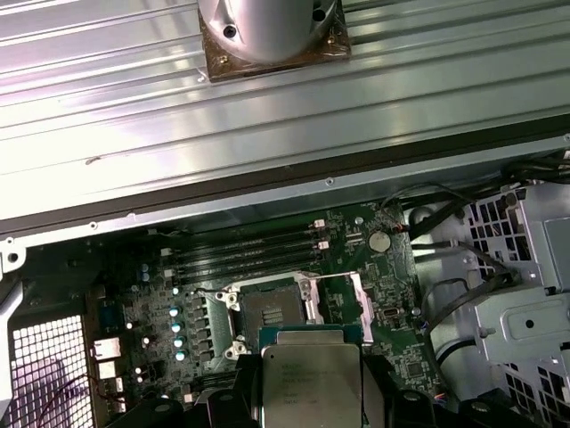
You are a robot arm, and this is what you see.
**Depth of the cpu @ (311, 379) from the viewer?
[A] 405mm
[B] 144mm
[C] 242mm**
[B] 144mm

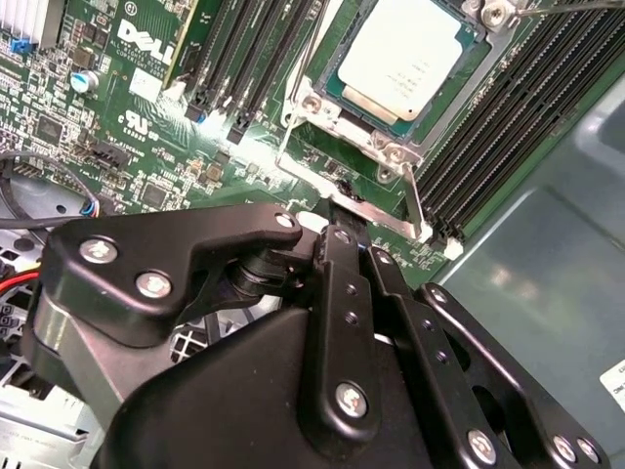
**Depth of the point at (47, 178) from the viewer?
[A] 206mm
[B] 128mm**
[A] 206mm

